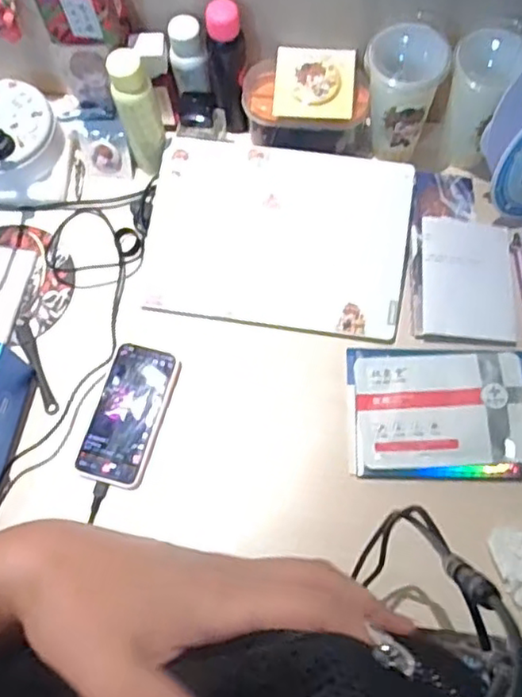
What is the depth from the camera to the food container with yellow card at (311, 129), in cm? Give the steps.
Edges: (242, 106), (368, 106)
Real size across the line of sight ≈ 15.1 cm
Size in pixels = 368 − 242 = 126 px
Focal length ≈ 620 px
Depth = focal length × real size / size in pixels = 620 × 15.1 / 126 = 74.3 cm
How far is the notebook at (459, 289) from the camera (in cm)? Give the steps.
Edges: (464, 221), (464, 341)
Real size across the line of sight ≈ 13.8 cm
Size in pixels = 341 − 221 = 120 px
Depth = focal length × real size / size in pixels = 620 × 13.8 / 120 = 71.3 cm
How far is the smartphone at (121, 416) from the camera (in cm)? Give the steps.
Edges: (153, 348), (103, 482)
Real size across the line of sight ≈ 15.3 cm
Size in pixels = √((153 − 103)² + (482 − 348)²) = 143 px
Depth = focal length × real size / size in pixels = 620 × 15.3 / 143 = 66.3 cm
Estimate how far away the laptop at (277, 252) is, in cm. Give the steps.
Edges: (150, 220), (407, 256)
Real size across the line of sight ≈ 29.9 cm
Size in pixels = √((407 − 150)² + (256 − 220)²) = 260 px
Depth = focal length × real size / size in pixels = 620 × 29.9 / 260 = 71.3 cm
